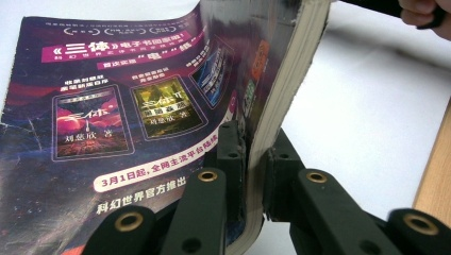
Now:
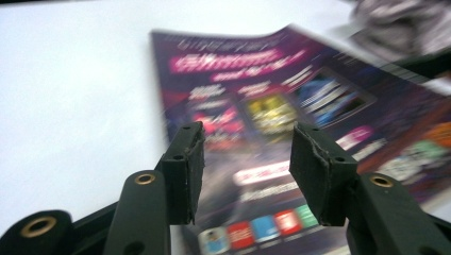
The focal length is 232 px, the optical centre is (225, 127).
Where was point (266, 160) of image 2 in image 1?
[143, 158]
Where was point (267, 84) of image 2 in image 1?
[167, 68]
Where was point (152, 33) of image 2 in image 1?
[27, 18]
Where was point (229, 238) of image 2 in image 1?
out of view
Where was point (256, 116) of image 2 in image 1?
[147, 104]
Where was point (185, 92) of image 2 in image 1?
[54, 85]
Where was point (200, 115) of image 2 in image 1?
[66, 111]
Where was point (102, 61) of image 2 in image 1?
out of view
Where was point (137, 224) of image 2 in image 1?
on the gripper
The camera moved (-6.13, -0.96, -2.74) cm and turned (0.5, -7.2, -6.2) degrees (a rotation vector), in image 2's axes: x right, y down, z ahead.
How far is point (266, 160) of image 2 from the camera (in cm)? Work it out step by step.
In image 1: (143, 158)
Lens distortion: small
Without the rotation = (143, 158) rotated by (-0.5, 7.2, 6.2) degrees = (172, 152)
Parallax in x = 172 - 266 = -94 px
Pixels from centre = 172 - 225 = -53 px
Depth = (focal length · move right - pixels from centre · move ahead) / parallax = (232 · (-6.13) - (-53) · (-2.74)) / (-94) = (-1422.16 - 145.22) / (-94) = -1567.38 / (-94) = 16.7 cm
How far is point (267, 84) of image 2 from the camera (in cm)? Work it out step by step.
In image 1: (167, 68)
Lens distortion: small
Without the rotation = (167, 68) rotated by (-0.5, 7.2, 6.2) degrees = (204, 67)
Parallax in x = 204 - 267 = -63 px
Pixels from centre = 204 - 225 = -21 px
Depth = (focal length · move right - pixels from centre · move ahead) / parallax = (232 · (-6.13) - (-21) · (-2.74)) / (-63) = (-1422.16 - 57.54) / (-63) = -1479.7 / (-63) = 23.5 cm
